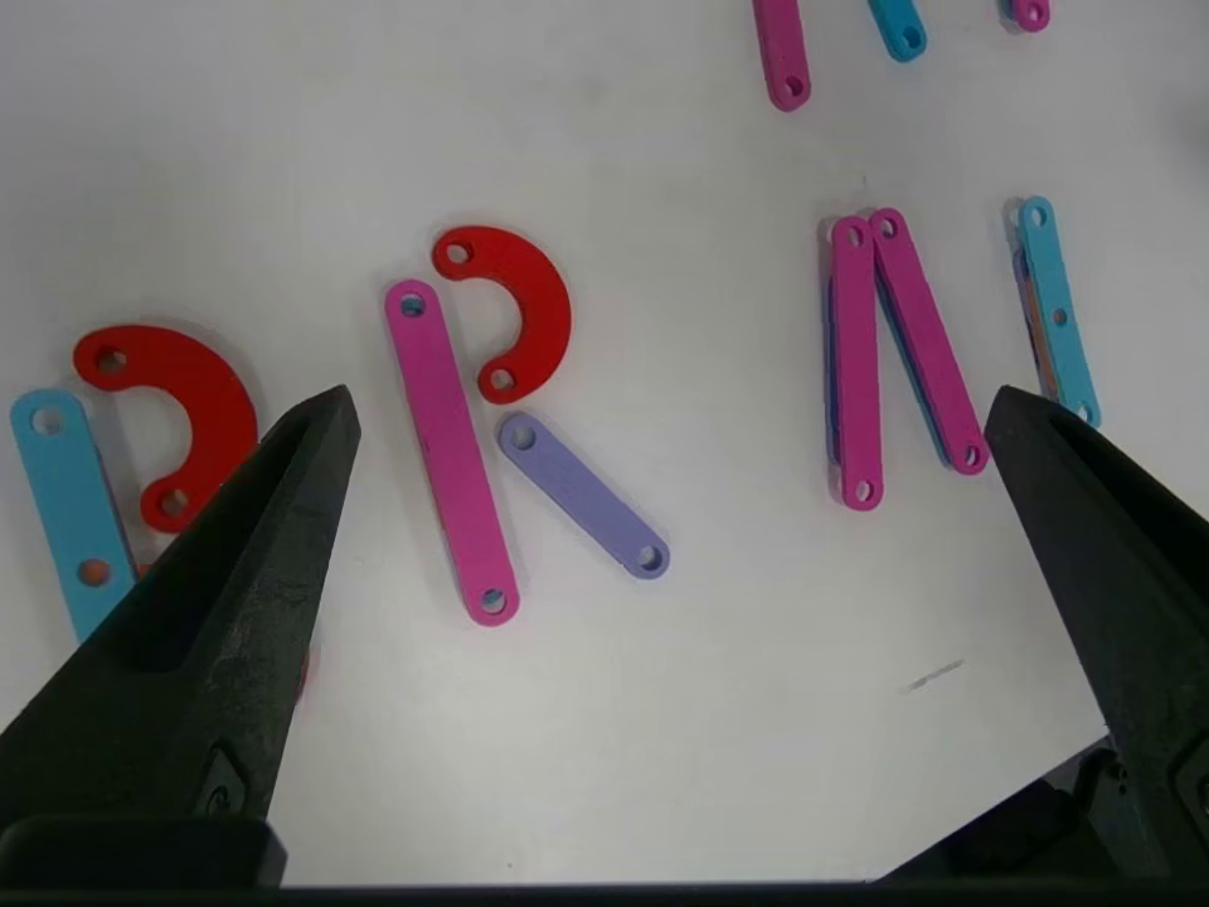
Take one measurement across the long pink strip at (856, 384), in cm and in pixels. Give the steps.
Real size ≈ 13.0 cm
Edge pixels: (850, 217), (861, 509)
Apparent size = √((861 − 850)² + (509 − 217)²) = 292 px
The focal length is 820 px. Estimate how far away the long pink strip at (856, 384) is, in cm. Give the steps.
Depth = focal length × real size / apparent size = 820 × 13.0 / 292 = 36.5 cm
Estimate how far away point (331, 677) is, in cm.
29.2
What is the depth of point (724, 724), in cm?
34.3
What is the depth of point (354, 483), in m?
0.30
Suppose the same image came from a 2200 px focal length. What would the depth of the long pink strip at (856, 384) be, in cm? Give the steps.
Depth = focal length × real size / apparent size = 2200 × 13.0 / 292 = 97.9 cm
